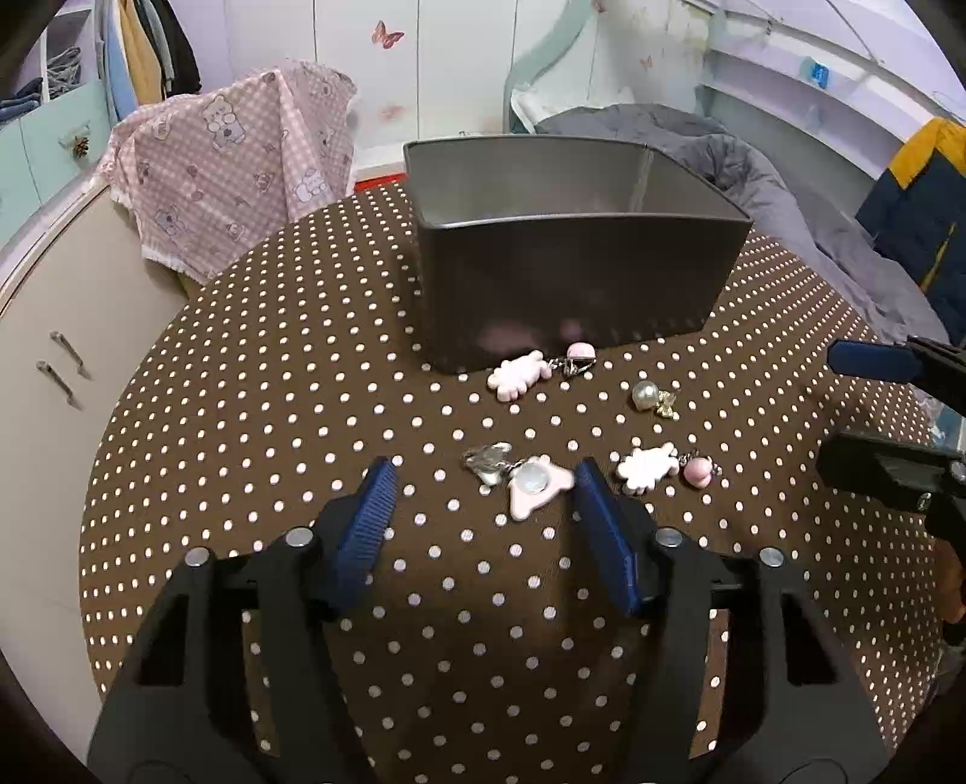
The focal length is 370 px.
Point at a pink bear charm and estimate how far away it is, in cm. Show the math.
Location: (520, 374)
Edge pixels: (494, 391), (542, 357)
Apparent span = √((542 − 494)² + (391 − 357)²) = 59 px
Real span ≈ 2.4 cm
Distance from the camera = focal length × real span ÷ apparent span = 370 × 2.4 ÷ 59 = 15.1 cm
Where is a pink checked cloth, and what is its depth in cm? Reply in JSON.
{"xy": [241, 163], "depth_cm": 59.5}
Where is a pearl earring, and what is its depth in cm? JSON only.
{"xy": [645, 394], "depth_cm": 13.8}
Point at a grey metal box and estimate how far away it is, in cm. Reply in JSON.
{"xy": [573, 290], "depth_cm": 13.1}
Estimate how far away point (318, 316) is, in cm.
17.2
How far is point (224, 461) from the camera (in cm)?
12.0
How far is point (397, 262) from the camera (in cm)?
20.1
